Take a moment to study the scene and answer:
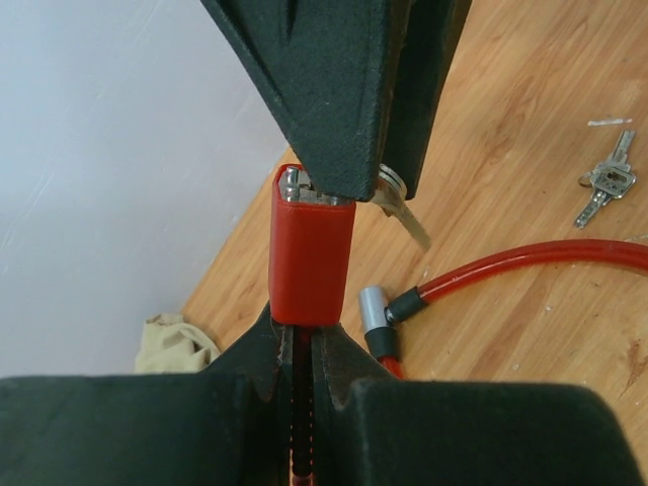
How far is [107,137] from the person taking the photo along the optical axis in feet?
1.710

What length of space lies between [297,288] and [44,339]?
1.986ft

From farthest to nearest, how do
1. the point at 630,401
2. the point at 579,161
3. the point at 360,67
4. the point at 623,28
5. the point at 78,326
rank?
the point at 78,326 → the point at 623,28 → the point at 579,161 → the point at 630,401 → the point at 360,67

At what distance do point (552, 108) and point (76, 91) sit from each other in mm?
487

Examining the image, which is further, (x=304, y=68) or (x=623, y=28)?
(x=623, y=28)

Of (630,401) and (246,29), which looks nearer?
(246,29)

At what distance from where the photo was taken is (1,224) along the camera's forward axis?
49.8 cm

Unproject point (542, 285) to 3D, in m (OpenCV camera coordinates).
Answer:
(0.135, 0.026, 0.275)

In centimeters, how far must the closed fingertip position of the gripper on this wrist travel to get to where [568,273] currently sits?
19.3

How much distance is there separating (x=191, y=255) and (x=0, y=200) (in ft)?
0.785

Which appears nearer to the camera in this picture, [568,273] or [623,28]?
[568,273]

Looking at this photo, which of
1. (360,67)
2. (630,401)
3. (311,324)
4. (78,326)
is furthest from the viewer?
(78,326)

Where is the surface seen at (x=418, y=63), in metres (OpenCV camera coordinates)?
(0.023, -0.044, 0.108)

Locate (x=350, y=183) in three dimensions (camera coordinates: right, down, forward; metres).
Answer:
(0.005, -0.012, 0.087)

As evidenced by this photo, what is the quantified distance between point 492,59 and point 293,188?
384mm

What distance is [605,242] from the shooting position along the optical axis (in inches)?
9.91

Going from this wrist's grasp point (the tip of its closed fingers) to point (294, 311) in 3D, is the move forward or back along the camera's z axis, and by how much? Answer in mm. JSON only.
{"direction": "back", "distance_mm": 47}

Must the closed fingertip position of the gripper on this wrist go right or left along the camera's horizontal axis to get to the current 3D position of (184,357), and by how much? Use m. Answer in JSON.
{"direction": "left", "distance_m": 0.153}

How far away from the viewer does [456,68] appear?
0.438 meters

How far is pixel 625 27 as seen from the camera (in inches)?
12.56

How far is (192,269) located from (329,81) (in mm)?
585

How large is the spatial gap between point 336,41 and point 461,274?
0.820 feet

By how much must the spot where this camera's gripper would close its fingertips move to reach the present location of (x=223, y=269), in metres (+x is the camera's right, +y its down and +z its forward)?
(-0.133, 0.017, 0.451)

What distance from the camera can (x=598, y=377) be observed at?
9.06 inches

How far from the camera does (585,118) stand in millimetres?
308

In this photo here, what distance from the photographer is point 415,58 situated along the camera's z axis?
0.108 m

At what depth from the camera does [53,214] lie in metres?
0.521
